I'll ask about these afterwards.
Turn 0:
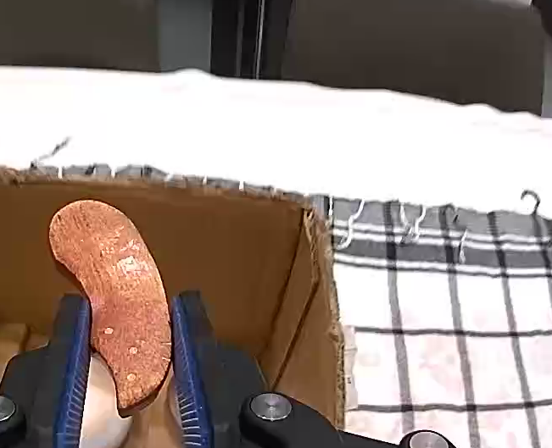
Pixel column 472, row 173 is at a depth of 51.2cm.
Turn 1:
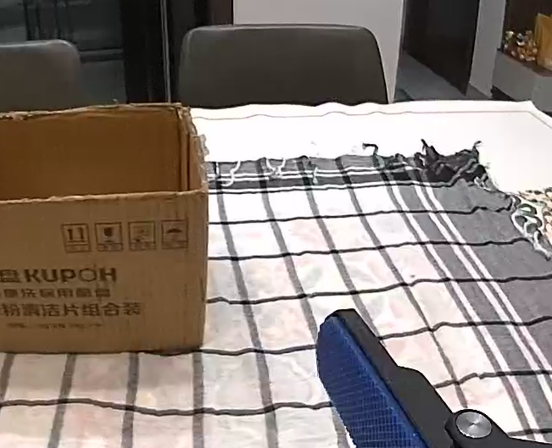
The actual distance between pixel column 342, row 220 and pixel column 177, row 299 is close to 26.1cm.
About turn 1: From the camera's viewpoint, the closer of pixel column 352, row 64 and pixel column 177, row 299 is pixel column 177, row 299.
